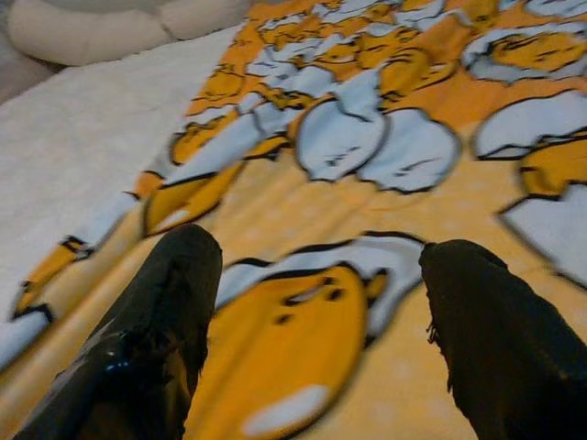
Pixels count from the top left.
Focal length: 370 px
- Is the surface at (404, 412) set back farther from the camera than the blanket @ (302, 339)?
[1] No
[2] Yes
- [1] No
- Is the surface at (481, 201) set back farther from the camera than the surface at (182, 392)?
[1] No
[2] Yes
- [2] Yes
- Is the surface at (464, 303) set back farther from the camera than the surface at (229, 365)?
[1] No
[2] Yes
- [1] No
